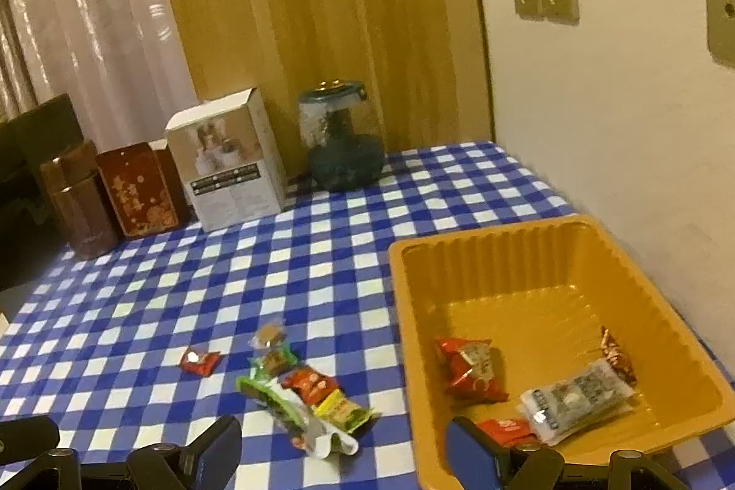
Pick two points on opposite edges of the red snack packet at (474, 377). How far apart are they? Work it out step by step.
Physical size ≈ 5.0 cm
Edges: (466, 339), (479, 401)
Size in the image = sqrt((479 - 466)^2 + (401 - 339)^2) = 63 px
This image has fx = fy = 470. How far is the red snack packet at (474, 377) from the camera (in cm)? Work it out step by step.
Distance from the camera = focal length * physical size / size in the image = 470 * 5.0 / 63 = 37.3 cm
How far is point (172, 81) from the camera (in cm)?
144.4
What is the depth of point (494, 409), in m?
0.347
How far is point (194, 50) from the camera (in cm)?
66.2
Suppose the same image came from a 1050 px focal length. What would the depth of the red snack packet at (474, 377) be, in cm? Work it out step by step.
Distance from the camera = focal length * physical size / size in the image = 1050 * 5.0 / 63 = 83.3 cm
